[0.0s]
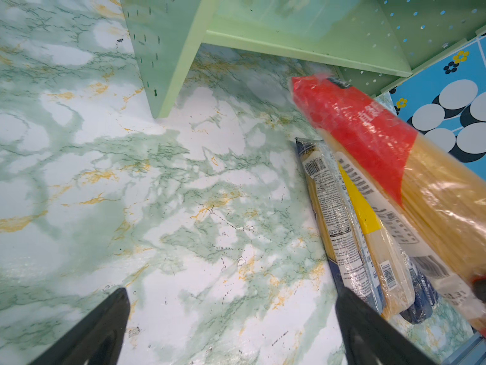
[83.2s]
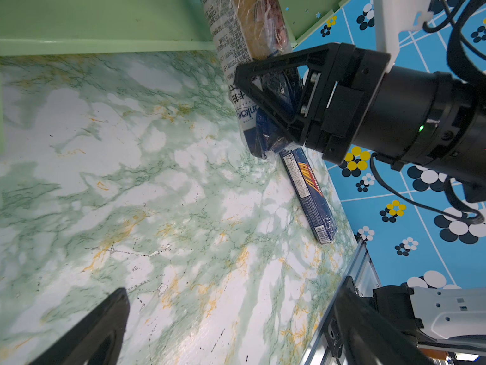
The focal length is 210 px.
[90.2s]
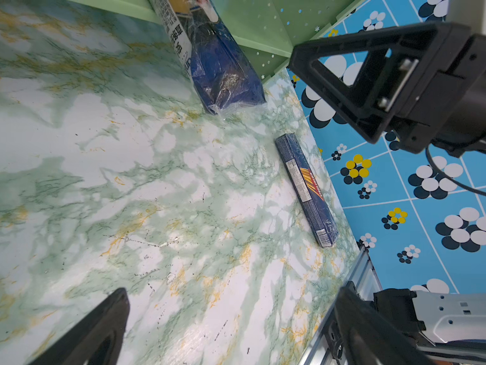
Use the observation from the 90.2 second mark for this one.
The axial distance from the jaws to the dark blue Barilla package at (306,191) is 37 centimeters.
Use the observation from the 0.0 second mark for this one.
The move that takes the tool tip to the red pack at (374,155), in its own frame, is 12 centimeters to the right, 2 centimeters up and 11 centimeters forward.
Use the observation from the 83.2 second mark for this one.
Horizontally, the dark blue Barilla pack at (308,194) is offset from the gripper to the right.
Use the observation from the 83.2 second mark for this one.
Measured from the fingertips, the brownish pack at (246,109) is 15 centimeters away.
